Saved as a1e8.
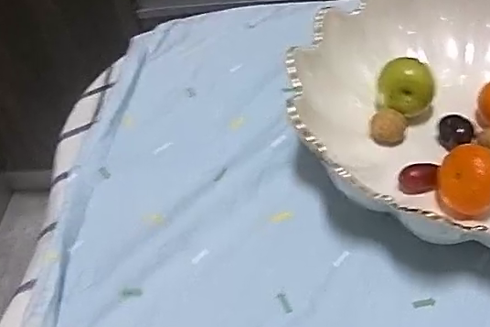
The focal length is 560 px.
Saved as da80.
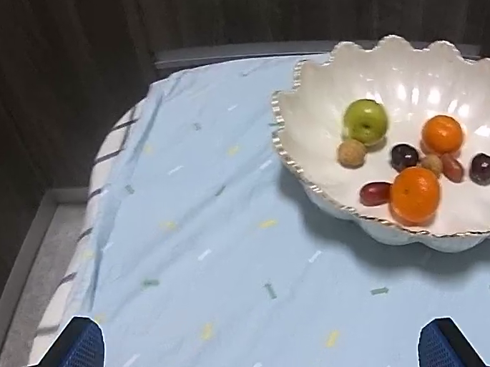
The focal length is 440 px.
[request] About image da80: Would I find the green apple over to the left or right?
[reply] right
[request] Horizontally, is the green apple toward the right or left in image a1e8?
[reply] right
